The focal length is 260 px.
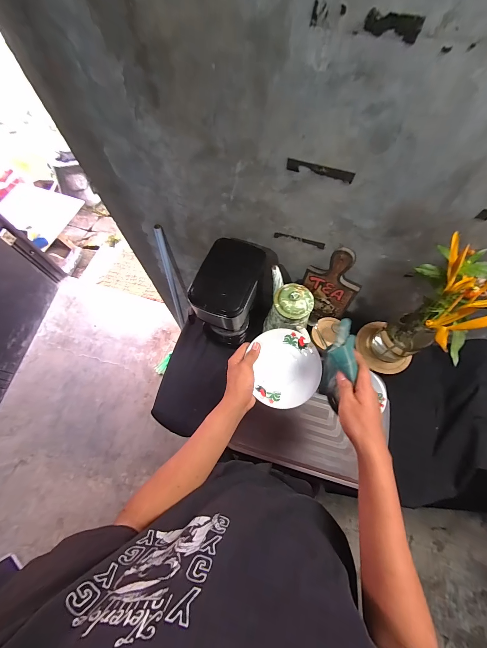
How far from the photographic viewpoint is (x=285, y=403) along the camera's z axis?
1.616ft

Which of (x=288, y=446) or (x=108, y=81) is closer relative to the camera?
(x=108, y=81)

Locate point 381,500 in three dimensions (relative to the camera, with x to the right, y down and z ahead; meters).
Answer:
(0.185, 0.236, 0.352)

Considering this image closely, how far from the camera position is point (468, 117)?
1.111 ft

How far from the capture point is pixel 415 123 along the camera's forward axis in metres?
0.360

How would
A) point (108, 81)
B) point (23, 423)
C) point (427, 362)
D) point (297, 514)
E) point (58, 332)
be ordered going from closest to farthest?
1. point (297, 514)
2. point (108, 81)
3. point (427, 362)
4. point (23, 423)
5. point (58, 332)

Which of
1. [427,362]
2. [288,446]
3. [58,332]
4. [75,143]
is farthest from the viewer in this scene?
[58,332]

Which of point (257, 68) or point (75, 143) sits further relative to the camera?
point (75, 143)

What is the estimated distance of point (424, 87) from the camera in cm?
32.5

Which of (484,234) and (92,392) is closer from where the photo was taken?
(484,234)

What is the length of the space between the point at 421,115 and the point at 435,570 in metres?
1.532

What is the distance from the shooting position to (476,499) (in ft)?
3.673

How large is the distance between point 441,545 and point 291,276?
1295 mm

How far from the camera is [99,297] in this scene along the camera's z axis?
1.636 meters

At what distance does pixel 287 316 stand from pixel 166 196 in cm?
40.0

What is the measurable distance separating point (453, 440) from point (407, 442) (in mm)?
113

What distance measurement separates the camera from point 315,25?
0.305 m

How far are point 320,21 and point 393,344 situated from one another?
0.630 meters

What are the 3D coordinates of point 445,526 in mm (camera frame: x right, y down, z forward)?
(854, 856, 1109)

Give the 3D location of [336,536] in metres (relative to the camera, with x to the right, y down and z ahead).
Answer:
(0.147, 0.335, 0.414)

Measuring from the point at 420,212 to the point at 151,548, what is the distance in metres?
0.636

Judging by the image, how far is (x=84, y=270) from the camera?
1898 millimetres

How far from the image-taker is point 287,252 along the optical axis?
2.233 ft
